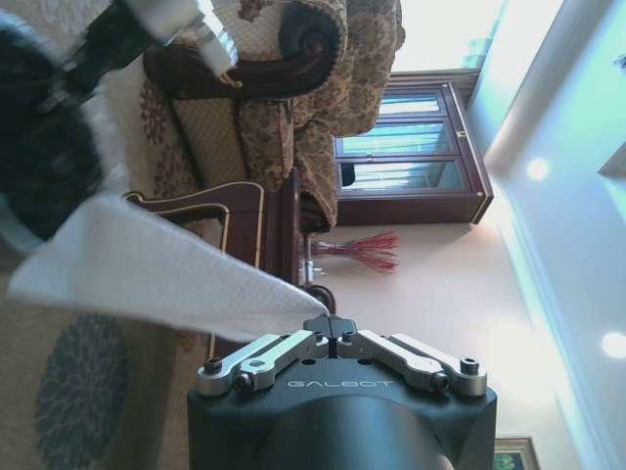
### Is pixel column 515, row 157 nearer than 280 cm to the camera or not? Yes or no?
no

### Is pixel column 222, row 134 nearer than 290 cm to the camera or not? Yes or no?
yes

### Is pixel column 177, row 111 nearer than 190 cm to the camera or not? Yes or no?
yes

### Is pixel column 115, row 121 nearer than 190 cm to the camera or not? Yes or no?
yes

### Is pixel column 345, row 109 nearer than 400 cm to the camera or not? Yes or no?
yes

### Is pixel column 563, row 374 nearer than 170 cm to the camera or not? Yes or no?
no

